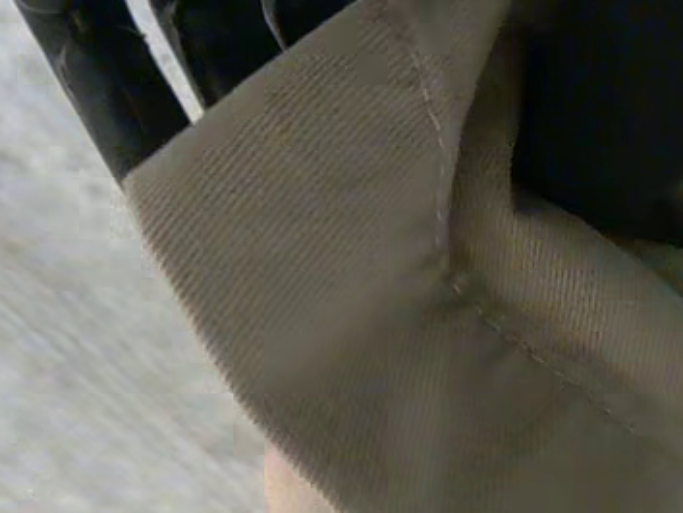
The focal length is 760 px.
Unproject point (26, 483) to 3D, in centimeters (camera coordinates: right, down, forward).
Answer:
(-25.7, 18.5, 63.6)

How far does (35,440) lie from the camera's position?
643 mm

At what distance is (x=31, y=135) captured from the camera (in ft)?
2.21

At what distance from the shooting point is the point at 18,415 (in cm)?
64.1

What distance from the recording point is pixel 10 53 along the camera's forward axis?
26.61 inches

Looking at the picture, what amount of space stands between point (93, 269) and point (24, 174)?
3.92 inches

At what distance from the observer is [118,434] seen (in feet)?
2.20

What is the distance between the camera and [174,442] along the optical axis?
0.69 metres

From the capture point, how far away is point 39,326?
65.6cm

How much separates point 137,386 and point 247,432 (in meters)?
0.11

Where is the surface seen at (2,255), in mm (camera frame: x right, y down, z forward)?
(-283, -1, 652)

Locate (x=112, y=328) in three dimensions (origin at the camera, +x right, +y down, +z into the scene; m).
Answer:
(-0.200, 0.063, 0.679)

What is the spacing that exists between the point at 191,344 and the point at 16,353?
0.478ft

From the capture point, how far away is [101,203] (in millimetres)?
690

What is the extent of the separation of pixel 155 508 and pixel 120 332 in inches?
6.15

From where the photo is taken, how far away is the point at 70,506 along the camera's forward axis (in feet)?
2.12
